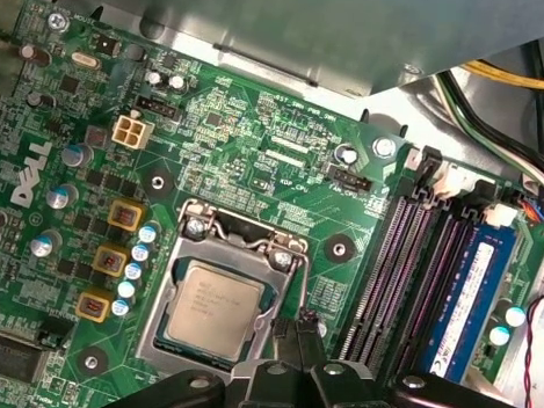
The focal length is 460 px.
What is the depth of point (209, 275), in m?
0.173
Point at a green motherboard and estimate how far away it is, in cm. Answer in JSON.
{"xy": [246, 152], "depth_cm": 17.8}
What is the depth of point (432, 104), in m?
0.190
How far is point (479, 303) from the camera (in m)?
0.157
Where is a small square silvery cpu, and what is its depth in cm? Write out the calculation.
Position in the image: (209, 310)
Opposite edges: (199, 351), (228, 271)
Apparent span = √((228 − 199)² + (351 − 271)²) = 85 px
True span ≈ 3.3 cm
Distance = focal length × true span ÷ apparent span = 460 × 3.3 ÷ 85 = 17.9 cm
